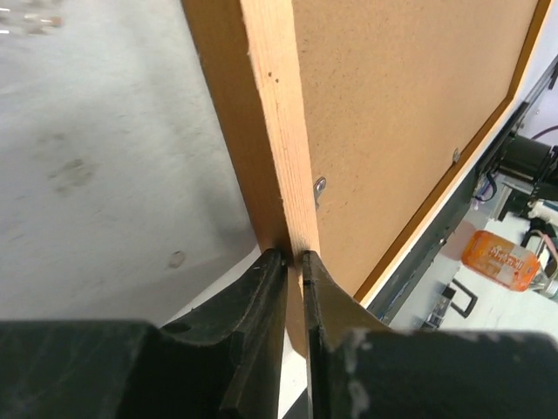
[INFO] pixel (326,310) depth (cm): 8.4
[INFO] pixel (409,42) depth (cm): 17.3
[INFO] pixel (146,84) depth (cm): 8.9
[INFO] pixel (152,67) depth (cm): 8.8
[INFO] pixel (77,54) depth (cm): 7.6
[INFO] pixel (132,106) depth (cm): 8.9
